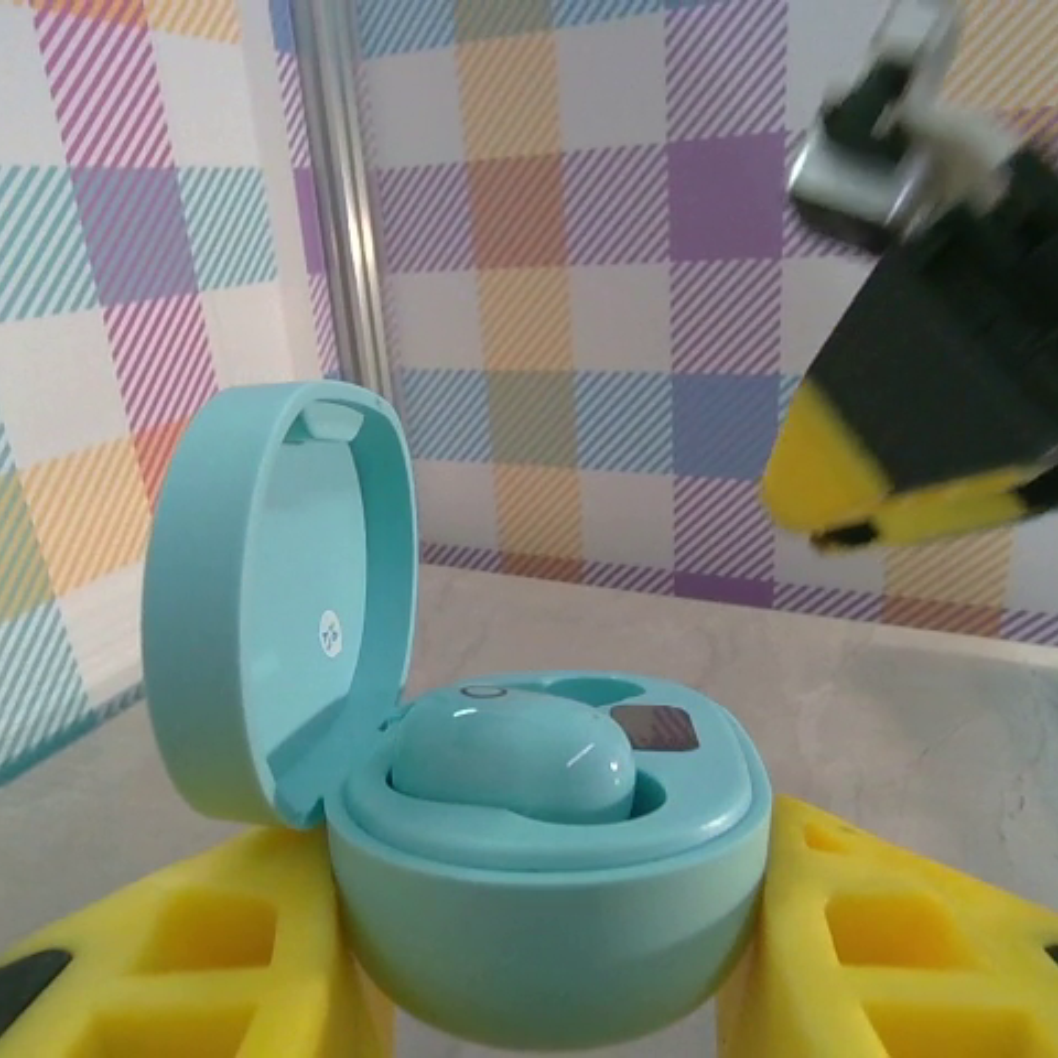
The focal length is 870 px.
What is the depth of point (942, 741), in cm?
48.7
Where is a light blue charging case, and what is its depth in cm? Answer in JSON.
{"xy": [527, 935], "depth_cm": 5.9}
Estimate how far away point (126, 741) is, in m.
0.54
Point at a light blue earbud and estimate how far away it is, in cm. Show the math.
Pixel: (547, 759)
Edges: (400, 731), (632, 773)
Apparent size = √((632 − 400)² + (773 − 731)²) = 236 px
Physical size ≈ 2.0 cm
Distance from the camera = focal length × physical size ÷ apparent size = 870 × 2.0 ÷ 236 = 7.4 cm
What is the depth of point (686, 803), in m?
0.07
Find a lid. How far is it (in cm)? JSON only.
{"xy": [283, 545], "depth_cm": 8.8}
